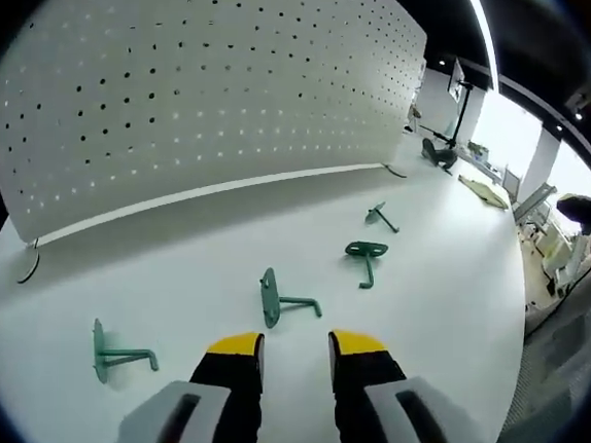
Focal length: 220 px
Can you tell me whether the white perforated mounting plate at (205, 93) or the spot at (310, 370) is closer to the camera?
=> The spot at (310, 370).
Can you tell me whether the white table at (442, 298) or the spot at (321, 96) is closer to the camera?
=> The white table at (442, 298).
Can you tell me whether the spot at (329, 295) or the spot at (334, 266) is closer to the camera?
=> The spot at (329, 295).
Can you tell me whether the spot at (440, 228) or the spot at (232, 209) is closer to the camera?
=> The spot at (232, 209).
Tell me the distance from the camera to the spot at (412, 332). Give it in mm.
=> 147 mm.
